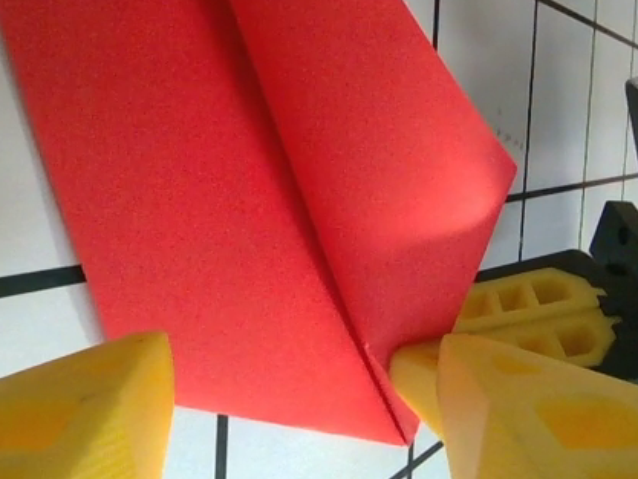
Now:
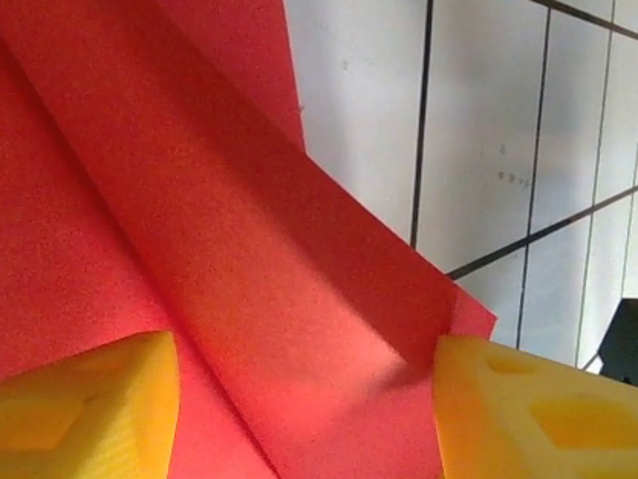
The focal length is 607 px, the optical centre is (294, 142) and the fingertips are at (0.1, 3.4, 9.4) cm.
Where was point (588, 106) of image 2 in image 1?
[575, 88]
